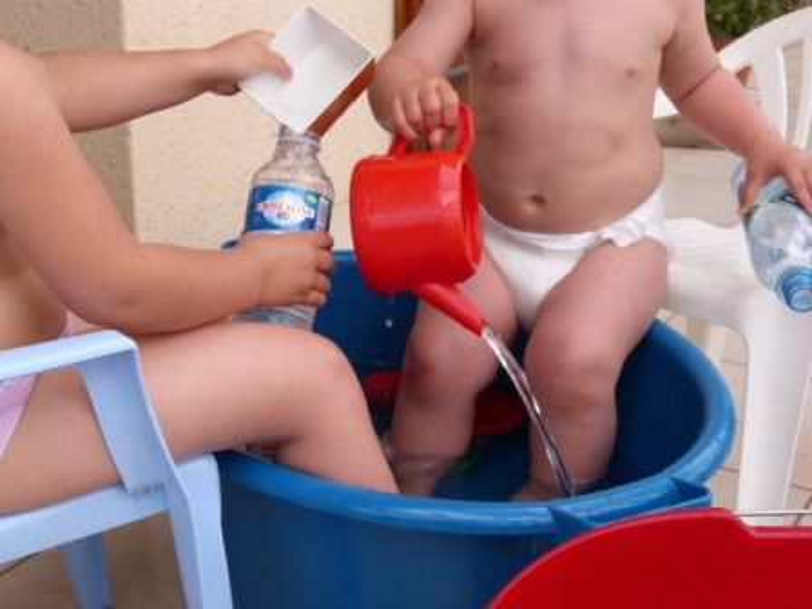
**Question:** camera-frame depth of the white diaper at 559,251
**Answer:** 166.7cm

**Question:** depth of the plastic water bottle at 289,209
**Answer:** 145.7cm

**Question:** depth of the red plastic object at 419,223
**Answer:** 136.5cm

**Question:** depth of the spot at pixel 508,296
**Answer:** 167.5cm

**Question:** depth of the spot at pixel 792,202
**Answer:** 159.0cm

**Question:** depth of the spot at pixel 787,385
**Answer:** 165.3cm

